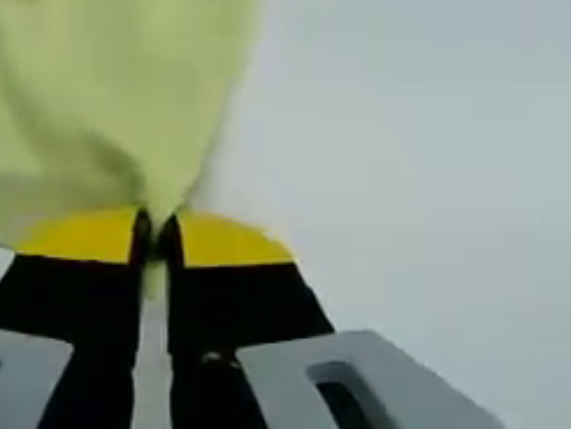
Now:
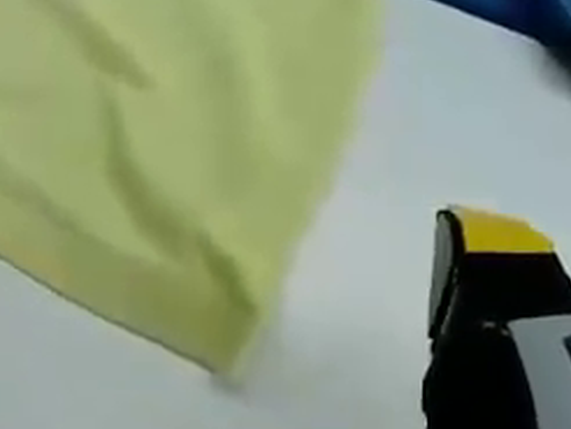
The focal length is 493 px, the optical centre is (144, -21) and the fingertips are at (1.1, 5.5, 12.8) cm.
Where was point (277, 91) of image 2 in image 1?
out of view
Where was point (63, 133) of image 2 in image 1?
out of view
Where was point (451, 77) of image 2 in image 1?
out of view
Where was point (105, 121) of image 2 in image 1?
out of view
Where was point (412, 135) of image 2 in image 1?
out of view
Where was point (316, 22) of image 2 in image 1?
out of view
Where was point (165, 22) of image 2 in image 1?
out of view
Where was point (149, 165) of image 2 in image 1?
[37, 77]
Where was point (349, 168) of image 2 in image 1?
[264, 36]
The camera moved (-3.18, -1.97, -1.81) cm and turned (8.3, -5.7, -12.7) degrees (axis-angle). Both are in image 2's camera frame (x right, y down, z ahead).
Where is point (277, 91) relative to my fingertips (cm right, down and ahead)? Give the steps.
In image 1: out of view, so can't triangulate
Estimated depth ≈ 20.9 cm
Right of the camera ≈ 5.9 cm
Down from the camera ≈ 5.0 cm
Offset = (right, down, depth) - fingertips = (5.9, 5.0, 20.9) - (1.1, 5.5, 12.8) = (4.8, -0.5, 8.1) cm
Would closing now pinch that exact spot? no
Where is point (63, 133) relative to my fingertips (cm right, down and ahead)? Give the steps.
In image 1: out of view, so can't triangulate
Estimated depth ≈ 21.3 cm
Right of the camera ≈ -3.6 cm
Down from the camera ≈ 7.0 cm
Offset = (right, down, depth) - fingertips = (-3.6, 7.0, 21.3) - (1.1, 5.5, 12.8) = (-4.7, 1.5, 8.5) cm
Would closing now pinch that exact spot? no
